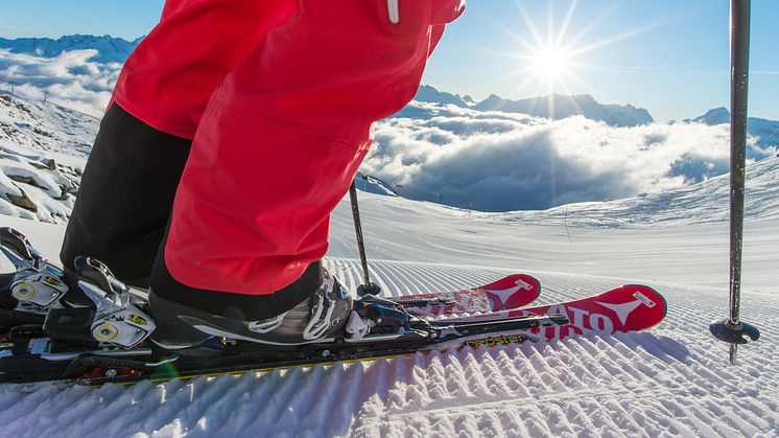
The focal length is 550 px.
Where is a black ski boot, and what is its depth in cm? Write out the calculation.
Position in the image: (262, 331)
Opposite edges: (158, 327), (350, 313)
Size in the image = √((350 − 158)² + (327 − 313)²) = 193 px
True size ≈ 26.4 cm
Distance from the camera = focal length × true size ÷ size in the image = 550 × 26.4 ÷ 193 = 75.2 cm
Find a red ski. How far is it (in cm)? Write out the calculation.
Position in the image: (595, 312)
Opposite edges: (453, 320), (666, 305)
Size in the image = √((666 − 453)² + (320 − 305)²) = 214 px
True size ≈ 40.9 cm
Distance from the camera = focal length × true size ÷ size in the image = 550 × 40.9 ÷ 214 = 105.1 cm
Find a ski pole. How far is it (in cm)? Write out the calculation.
Position in the image: (361, 245)
Opposite edges: (352, 181), (369, 293)
Size in the image = √((369 − 352)² + (293 − 181)²) = 113 px
True size ≈ 29.2 cm
Distance from the camera = focal length × true size ÷ size in the image = 550 × 29.2 ÷ 113 = 142.1 cm
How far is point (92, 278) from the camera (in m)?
0.743
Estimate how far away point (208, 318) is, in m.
0.721
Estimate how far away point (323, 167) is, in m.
0.626
